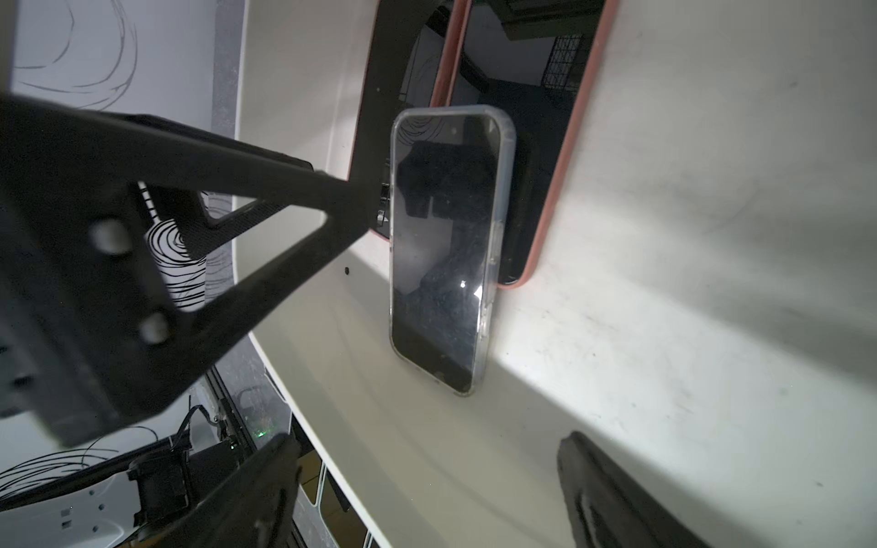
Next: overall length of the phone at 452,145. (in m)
Around 0.152 meters.
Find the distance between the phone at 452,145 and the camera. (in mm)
Around 159 millimeters.
